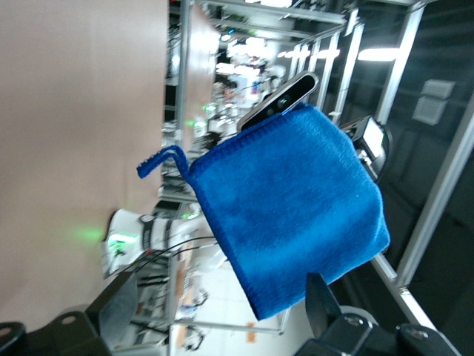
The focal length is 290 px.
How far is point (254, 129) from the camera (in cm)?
19.6
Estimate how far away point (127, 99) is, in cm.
101.7
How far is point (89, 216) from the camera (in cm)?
83.1
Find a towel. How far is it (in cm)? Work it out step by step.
Pixel: (296, 215)
Edge pixels: (214, 235), (354, 152)
Span in the image = √((354 - 214)² + (235 - 152)²) = 163 px
Actual span ≈ 10.9 cm
Distance = focal length · actual span / span in the image = 290 · 10.9 / 163 = 19.4 cm
